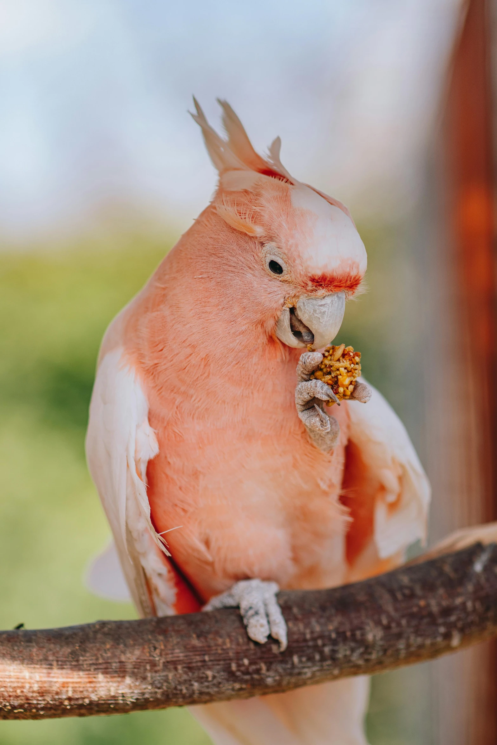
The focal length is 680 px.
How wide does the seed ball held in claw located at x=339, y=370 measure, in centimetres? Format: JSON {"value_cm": 1.8}
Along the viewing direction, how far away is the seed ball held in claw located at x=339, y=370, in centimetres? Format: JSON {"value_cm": 26.1}
